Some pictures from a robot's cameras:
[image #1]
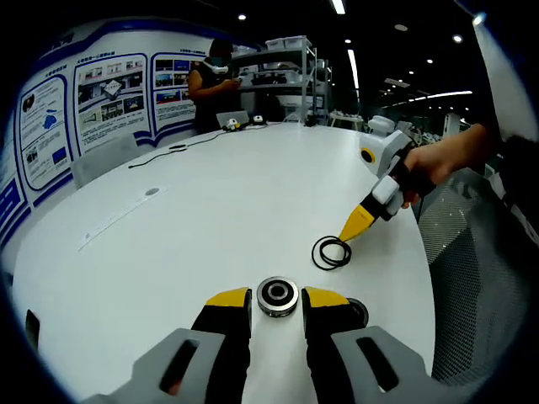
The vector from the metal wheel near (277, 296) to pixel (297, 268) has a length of 5.9 cm.
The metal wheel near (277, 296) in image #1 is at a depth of 15.5 cm.
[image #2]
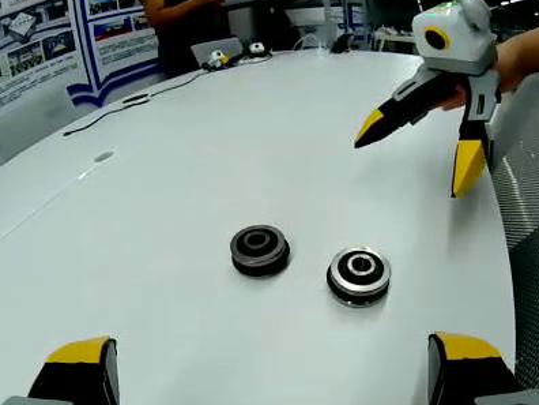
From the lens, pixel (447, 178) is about 28.8 cm away.
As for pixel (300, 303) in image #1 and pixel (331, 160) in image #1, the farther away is pixel (331, 160) in image #1.
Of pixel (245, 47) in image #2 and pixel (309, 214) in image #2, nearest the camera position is pixel (309, 214) in image #2.
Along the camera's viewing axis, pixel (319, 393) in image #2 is 13.2 cm out.
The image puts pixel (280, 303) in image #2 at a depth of 18.8 cm.
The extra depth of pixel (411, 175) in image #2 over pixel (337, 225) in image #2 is 5.2 cm.
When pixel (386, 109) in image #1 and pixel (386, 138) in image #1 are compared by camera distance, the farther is pixel (386, 109) in image #1.
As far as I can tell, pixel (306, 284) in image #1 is 18.8 cm from the camera.
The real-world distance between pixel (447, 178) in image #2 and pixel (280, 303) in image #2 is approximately 24.0 cm.
